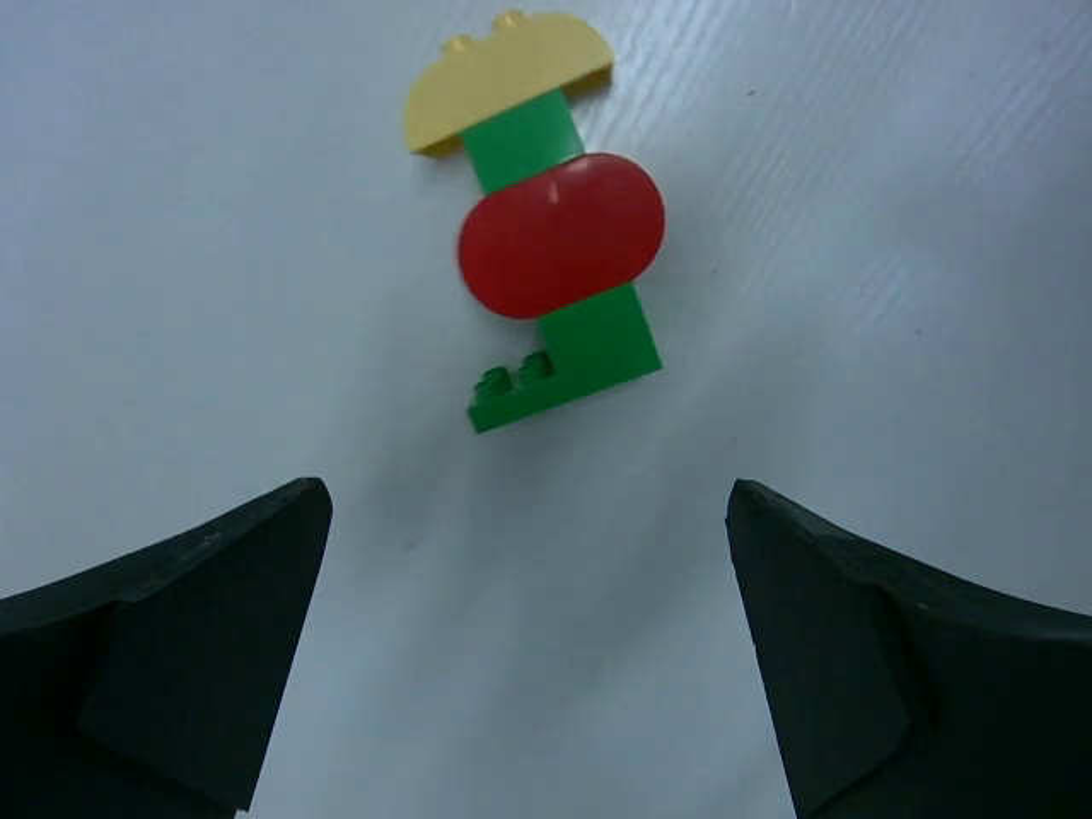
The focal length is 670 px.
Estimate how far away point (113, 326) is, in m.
0.248
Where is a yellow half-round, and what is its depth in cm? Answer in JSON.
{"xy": [507, 75], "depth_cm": 18.7}
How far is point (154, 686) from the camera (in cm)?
8.7
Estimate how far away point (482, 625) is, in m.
0.277
